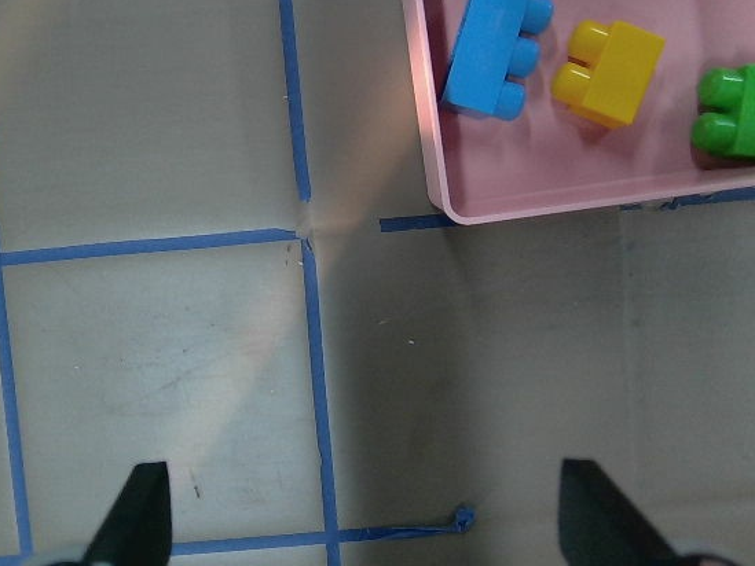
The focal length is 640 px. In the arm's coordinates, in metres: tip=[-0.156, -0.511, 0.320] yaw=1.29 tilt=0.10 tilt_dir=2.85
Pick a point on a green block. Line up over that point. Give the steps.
Green block: pixel (722, 132)
Spot straight below the gripper: (338, 308)
Error right in the image ~ 0.273 m
Error up in the image ~ 0.124 m
Image right, in the arm's axes = (cos(yaw), sin(yaw)) = (cos(1.29), sin(1.29)) = (0.277, 0.961)
Image up, in the arm's axes = (-sin(yaw), cos(yaw)) = (-0.961, 0.277)
Move = error right * image right + error up * image up = 0.273 * (0.277, 0.961) + 0.124 * (-0.961, 0.277) = (-0.044, 0.297) m
Target = tip + move = (-0.156, -0.511) + (-0.044, 0.297) = (-0.200, -0.214) m
Length of the move = sqrt((-0.044)**2 + 0.297**2) = 0.300 m
Lined up already (within 0.02 m)? 0.300 >= 0.02, so no
